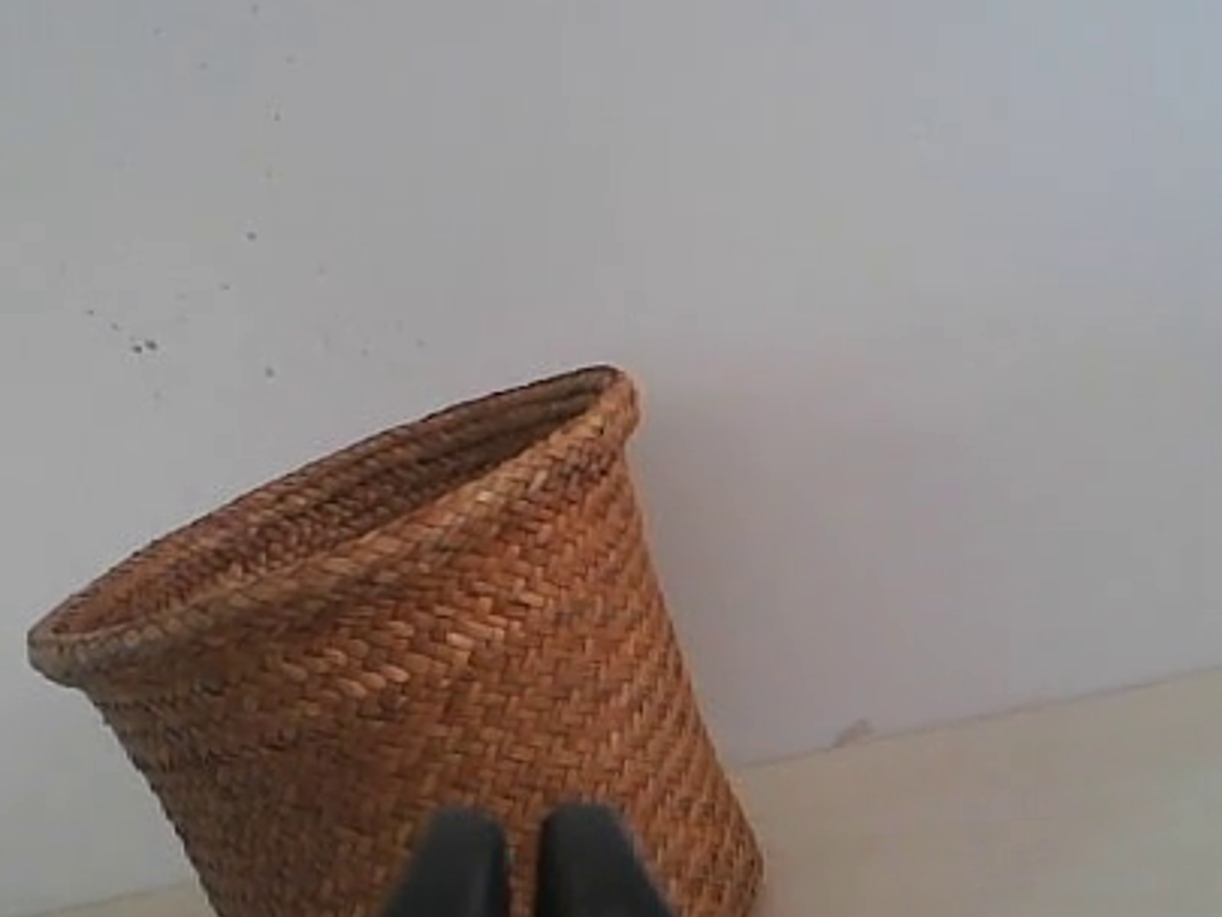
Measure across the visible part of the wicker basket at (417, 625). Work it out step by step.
True span ≈ 21.1 cm
Opposite edges: (217, 913), (664, 610)
Span in pixels = √((664 − 217)² + (913 − 610)²) = 540 px
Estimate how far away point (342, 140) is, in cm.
71.6
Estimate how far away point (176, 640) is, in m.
0.50
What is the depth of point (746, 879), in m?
0.62
